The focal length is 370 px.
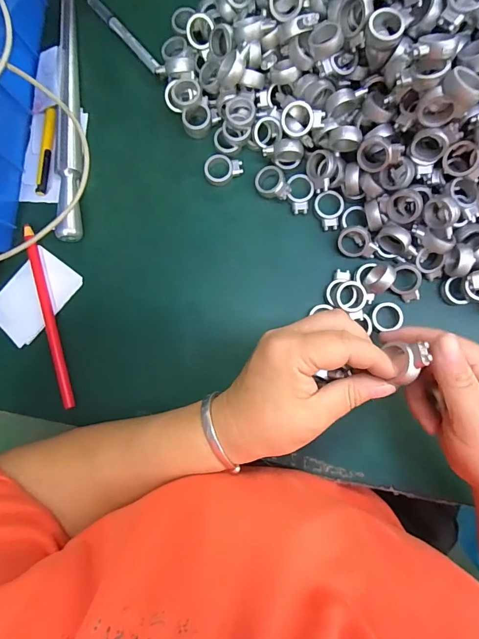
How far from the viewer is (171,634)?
0.141 metres

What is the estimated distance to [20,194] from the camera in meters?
0.344

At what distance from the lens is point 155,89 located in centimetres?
34.6

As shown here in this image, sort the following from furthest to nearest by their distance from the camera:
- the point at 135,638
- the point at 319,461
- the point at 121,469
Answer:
the point at 319,461, the point at 121,469, the point at 135,638

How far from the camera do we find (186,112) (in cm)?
32.1

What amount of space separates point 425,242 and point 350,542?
22.4 cm

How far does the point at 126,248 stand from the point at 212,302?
9.6 centimetres

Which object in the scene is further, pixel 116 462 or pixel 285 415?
pixel 116 462

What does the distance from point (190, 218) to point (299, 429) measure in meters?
0.216

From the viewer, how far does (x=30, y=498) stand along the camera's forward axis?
0.763 feet

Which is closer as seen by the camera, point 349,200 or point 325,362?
point 325,362

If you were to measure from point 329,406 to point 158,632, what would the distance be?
13.4cm

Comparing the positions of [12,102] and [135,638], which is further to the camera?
[12,102]

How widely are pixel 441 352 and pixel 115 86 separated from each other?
36.6 centimetres

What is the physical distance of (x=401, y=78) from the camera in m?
0.255

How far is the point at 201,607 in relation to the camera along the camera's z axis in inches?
6.07

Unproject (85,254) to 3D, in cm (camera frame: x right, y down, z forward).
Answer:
(-14.3, -6.1, 34.3)

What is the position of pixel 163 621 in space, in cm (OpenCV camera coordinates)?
(-2.9, 11.6, 14.5)

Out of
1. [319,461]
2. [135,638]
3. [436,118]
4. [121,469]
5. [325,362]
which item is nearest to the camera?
[135,638]

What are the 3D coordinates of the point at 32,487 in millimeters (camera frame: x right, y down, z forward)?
(-132, 107, 239)

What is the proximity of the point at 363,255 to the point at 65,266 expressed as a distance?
26.8 cm

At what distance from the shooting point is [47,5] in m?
0.349

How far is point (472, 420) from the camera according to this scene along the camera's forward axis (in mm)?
213
